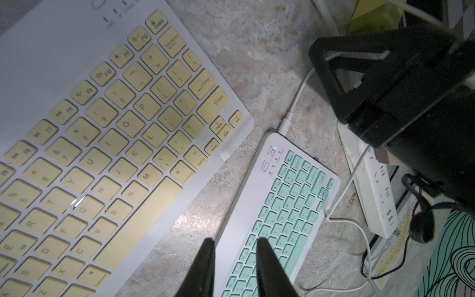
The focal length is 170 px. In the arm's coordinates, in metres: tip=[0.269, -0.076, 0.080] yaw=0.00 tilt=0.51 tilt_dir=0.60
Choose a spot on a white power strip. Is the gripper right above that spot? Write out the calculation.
White power strip: at (371, 178)
Going straight down, the gripper lands at: (203, 194)
Offset right in the picture: about 0.232 m
Offset up in the picture: about -0.013 m (as if seen from straight overhead; perspective puts the point's pixel above the landing spot)
Picture right, in the arm's axes = (cos(yaw), sin(yaw)) = (cos(0.00), sin(0.00)) = (1.000, 0.000)
Picture up, in the arm's axes = (-sin(yaw), cos(yaw)) = (0.000, 1.000)
Move = offset right * picture right + offset up * picture up = 0.232 * (1.000, 0.000) + (-0.013) * (0.000, 1.000) = (0.232, -0.013) m
Target = tip + move = (0.269, -0.076) + (0.232, -0.013) = (0.501, -0.089) m
Length of the move = sqrt(0.232^2 + (-0.013)^2) = 0.232 m
Lined up (within 0.02 m)? 0.232 >= 0.02, so no
